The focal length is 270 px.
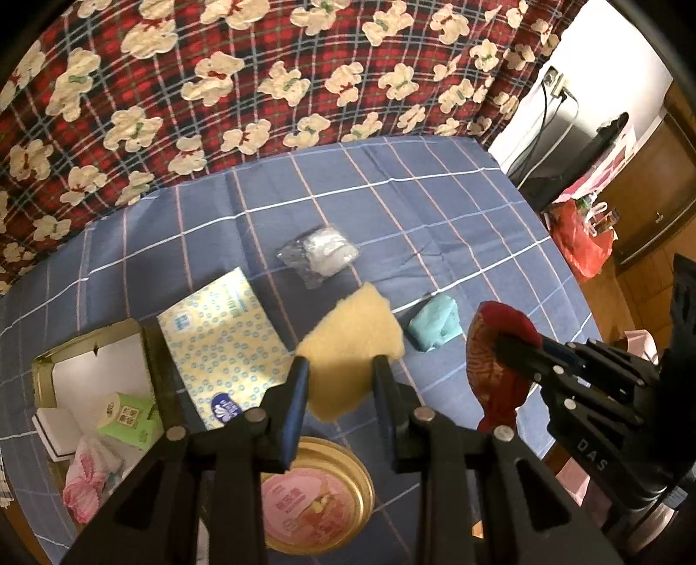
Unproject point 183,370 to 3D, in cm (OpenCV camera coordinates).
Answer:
(-12.7, 5.9, 18.2)

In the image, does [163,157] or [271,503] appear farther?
[163,157]

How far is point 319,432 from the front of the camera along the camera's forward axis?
227 millimetres

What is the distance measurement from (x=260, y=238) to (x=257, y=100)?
19.1 centimetres

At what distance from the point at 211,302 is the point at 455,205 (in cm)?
37.7

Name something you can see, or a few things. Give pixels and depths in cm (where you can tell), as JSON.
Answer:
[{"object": "bench", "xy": [435, 196], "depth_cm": 38.2}, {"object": "open gold tin box", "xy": [92, 343]}, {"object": "pale yellow foam sponge wedge", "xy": [353, 343], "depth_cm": 12.0}, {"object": "small light blue folded cloth", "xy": [435, 324], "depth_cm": 27.2}]

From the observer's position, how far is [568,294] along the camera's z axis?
0.360m

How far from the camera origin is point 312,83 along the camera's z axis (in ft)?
0.899

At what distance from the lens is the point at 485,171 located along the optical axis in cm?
44.5

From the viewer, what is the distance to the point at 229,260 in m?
0.282

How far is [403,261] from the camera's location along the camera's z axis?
0.319 meters

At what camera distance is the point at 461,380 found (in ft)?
0.890

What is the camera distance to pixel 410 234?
0.339 meters

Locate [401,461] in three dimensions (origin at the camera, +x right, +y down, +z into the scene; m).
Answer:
(0.017, 0.046, 0.063)

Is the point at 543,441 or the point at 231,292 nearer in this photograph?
the point at 231,292

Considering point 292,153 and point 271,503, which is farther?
point 292,153

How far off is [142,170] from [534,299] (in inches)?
23.78

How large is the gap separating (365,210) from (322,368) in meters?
0.274
